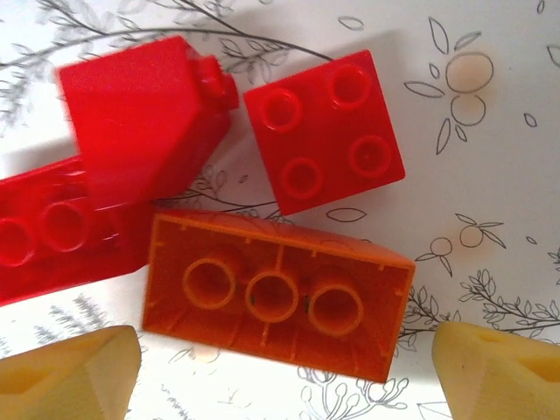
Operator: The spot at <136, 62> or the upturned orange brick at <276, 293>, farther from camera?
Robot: The upturned orange brick at <276, 293>.
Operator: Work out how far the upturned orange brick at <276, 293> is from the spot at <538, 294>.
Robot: About 7.8 centimeters.
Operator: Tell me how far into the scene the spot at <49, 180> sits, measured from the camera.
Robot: About 9.0 centimeters.
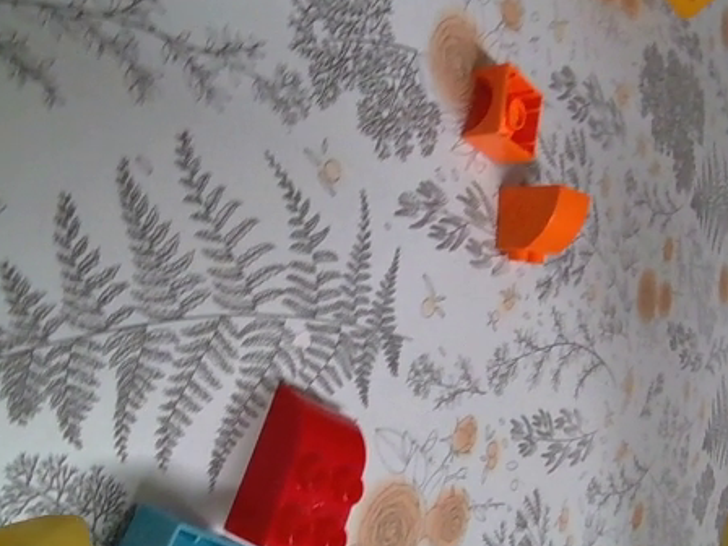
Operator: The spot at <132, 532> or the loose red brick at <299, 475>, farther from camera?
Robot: The loose red brick at <299, 475>.
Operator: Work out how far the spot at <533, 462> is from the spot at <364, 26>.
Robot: About 23.1 centimeters.
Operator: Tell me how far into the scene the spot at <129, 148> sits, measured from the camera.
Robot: About 16.7 centimeters.
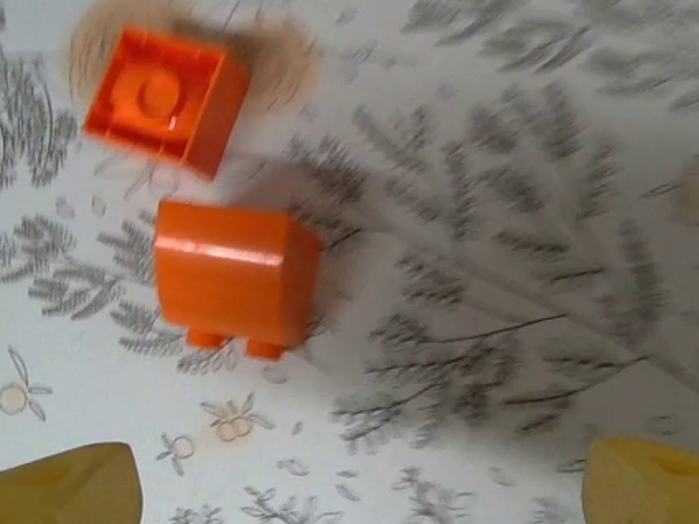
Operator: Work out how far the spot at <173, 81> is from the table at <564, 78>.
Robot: About 10.2 centimeters.
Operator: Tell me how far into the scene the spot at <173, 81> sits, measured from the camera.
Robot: About 16.6 centimeters.
